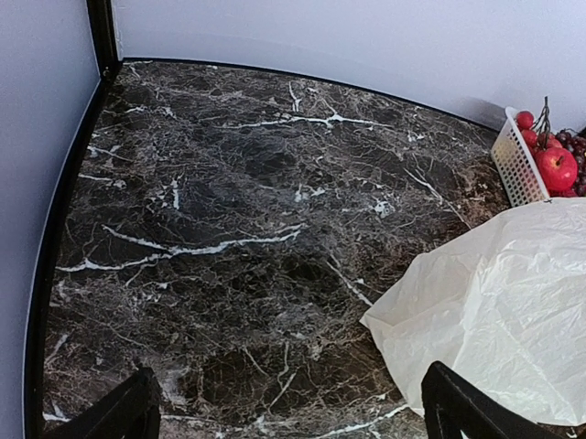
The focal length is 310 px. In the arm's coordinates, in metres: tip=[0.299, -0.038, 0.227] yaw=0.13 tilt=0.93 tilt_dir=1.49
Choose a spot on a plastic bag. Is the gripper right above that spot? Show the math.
Plastic bag: pixel (489, 304)
Spot straight below the gripper: (232, 377)
Gap right in the picture ≈ 0.221 m
Gap up in the picture ≈ 0.049 m
Picture right, in the arm's axes = (cos(yaw), sin(yaw)) = (cos(0.13), sin(0.13)) = (0.992, 0.130)
Picture up, in the arm's axes = (-sin(yaw), cos(yaw)) = (-0.130, 0.992)
Move = gap right · picture right + gap up · picture up = 0.221 · (0.992, 0.130) + 0.049 · (-0.130, 0.992) = (0.213, 0.077) m
New position = tip + move = (0.299, -0.038) + (0.213, 0.077) = (0.512, 0.039) m
Distance to move = √(0.213² + 0.077²) = 0.226 m
Lined up (within 0.02 m)? 0.226 ≥ 0.02, so no
